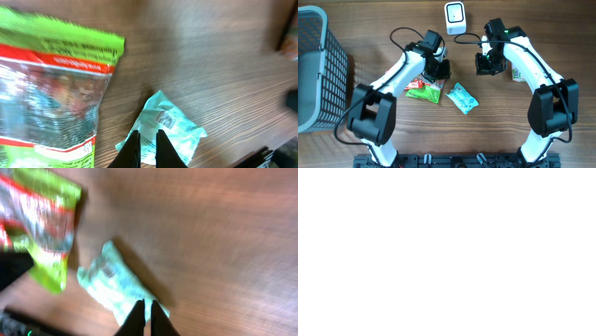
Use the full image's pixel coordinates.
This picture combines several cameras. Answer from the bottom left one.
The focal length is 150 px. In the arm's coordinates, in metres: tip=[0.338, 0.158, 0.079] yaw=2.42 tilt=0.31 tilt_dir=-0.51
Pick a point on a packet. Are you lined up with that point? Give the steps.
Packet: pixel (112, 284)
Spot straight below the gripper: (171, 246)
Gap right in the picture ~ -0.071 m
Gap up in the picture ~ -0.057 m
Picture right, in the arm's axes = (cos(yaw), sin(yaw)) = (cos(2.42), sin(2.42)) = (-0.751, 0.661)
Picture up, in the arm's axes = (-sin(yaw), cos(yaw)) = (-0.661, -0.751)
Move = gap right * picture right + gap up * picture up = -0.071 * (-0.751, 0.661) + (-0.057) * (-0.661, -0.751) = (0.091, -0.004) m
New position = tip + move = (0.338, 0.158) + (0.091, -0.004) = (0.429, 0.154) m
Distance to move = sqrt(0.091**2 + (-0.004)**2) = 0.091 m
Lined up (within 0.02 m)? 0.091 >= 0.02, so no
